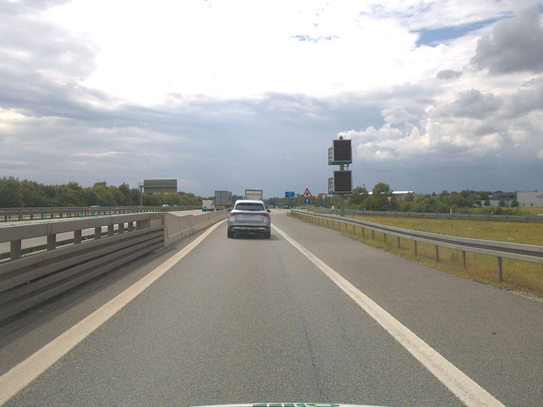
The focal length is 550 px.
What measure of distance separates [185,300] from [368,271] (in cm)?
537

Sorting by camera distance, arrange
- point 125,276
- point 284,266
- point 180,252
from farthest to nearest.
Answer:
point 180,252, point 284,266, point 125,276

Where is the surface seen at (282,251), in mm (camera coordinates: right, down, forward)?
(341, 1435, 17300)

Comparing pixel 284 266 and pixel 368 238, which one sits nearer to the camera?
pixel 284 266

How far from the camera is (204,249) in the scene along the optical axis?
17.4 m

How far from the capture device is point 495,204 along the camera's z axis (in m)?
71.0

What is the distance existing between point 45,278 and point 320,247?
473 inches

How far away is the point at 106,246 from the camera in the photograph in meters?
11.1

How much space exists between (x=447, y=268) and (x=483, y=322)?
22.0 ft

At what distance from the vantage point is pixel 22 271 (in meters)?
6.99

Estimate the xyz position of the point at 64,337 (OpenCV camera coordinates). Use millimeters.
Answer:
(-2345, 1452, 6194)

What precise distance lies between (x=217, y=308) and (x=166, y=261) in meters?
6.32

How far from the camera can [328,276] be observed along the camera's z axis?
11.4m

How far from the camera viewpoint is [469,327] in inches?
269

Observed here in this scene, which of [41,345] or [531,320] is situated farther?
[531,320]

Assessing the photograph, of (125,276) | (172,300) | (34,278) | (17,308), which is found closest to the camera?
(17,308)

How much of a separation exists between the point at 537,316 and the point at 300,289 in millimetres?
3871

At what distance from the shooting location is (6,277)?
6.57 metres

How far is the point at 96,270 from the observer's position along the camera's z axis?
1027 cm

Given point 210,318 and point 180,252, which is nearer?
point 210,318

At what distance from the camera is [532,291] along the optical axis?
9.93m

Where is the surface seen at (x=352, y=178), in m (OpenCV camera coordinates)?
(6.14, -1.81, 41.85)

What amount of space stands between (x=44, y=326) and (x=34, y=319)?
44 cm
